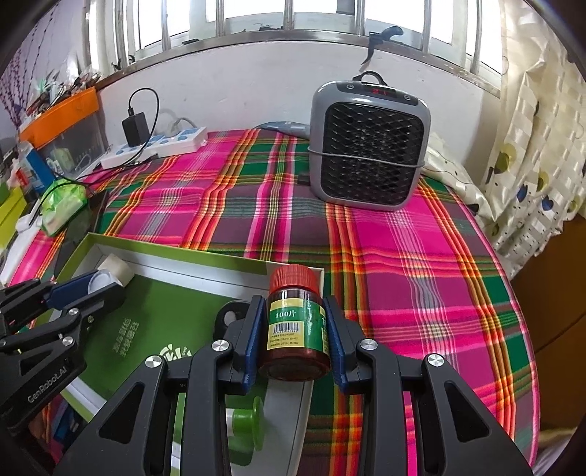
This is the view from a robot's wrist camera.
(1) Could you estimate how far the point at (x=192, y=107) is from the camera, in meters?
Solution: The range from the camera to the point at (x=192, y=107) is 0.401 meters.
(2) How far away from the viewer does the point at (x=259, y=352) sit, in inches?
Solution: Measured from the camera, the point at (x=259, y=352) is 3.4 inches away.
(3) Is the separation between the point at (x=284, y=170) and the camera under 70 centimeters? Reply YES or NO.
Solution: YES
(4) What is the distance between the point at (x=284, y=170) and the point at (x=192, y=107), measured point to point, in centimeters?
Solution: The distance separating the point at (x=284, y=170) and the point at (x=192, y=107) is roughly 31.5 centimeters.
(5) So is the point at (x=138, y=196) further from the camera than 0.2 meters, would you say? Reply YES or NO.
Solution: YES
